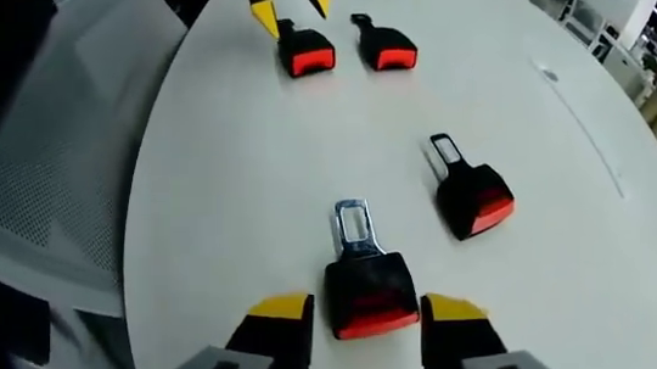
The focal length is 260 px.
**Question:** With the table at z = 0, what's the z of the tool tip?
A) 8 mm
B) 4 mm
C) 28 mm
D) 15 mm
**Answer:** C

